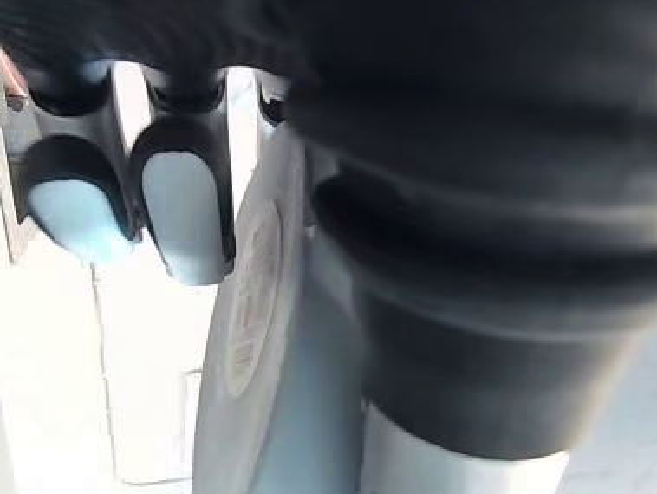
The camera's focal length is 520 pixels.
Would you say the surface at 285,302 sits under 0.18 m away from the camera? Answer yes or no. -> yes
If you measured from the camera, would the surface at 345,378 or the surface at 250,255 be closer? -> Should be the surface at 345,378.
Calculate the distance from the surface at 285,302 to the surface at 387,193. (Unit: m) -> 0.036 m
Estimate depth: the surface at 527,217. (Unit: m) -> Roughly 0.058 m.
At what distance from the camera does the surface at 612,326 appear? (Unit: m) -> Somewhere near 0.062 m.
